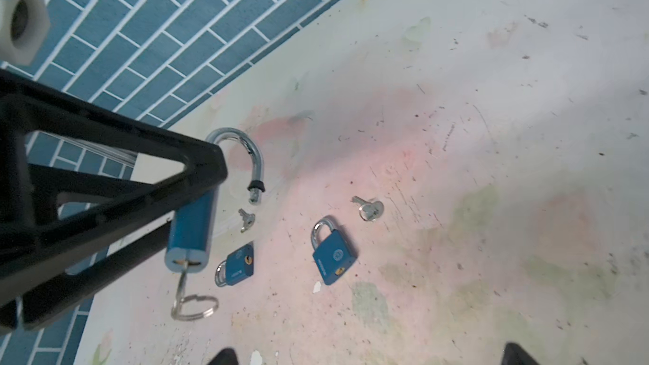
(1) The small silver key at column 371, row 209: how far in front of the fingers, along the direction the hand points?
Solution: 21.0 cm.
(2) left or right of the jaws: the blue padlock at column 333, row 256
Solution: Left.
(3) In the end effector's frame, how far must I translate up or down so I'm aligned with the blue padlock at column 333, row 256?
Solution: 11.2 cm down.
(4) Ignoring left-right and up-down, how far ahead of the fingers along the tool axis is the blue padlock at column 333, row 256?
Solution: 18.2 cm.
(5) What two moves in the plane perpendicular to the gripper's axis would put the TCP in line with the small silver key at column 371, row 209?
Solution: 1.0 cm right; 8.0 cm down.
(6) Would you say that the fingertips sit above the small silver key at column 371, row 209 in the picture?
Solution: No.
